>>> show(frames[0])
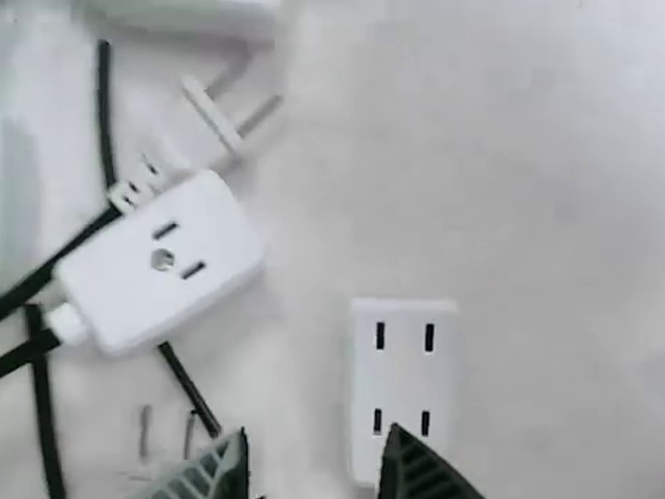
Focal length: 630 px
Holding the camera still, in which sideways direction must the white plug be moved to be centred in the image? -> right
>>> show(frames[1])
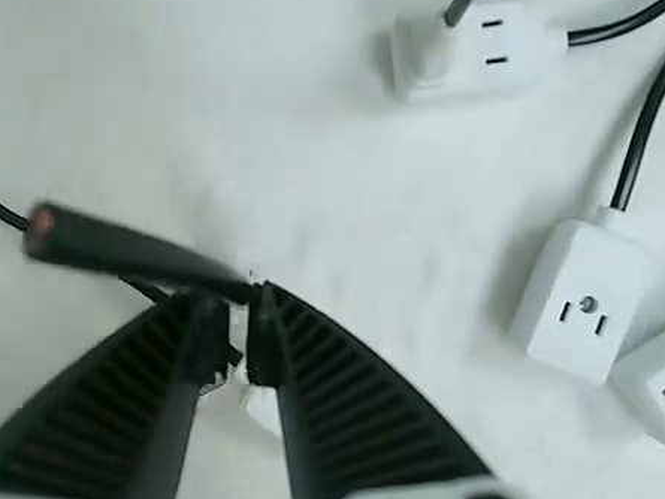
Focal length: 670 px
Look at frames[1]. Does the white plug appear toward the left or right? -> right
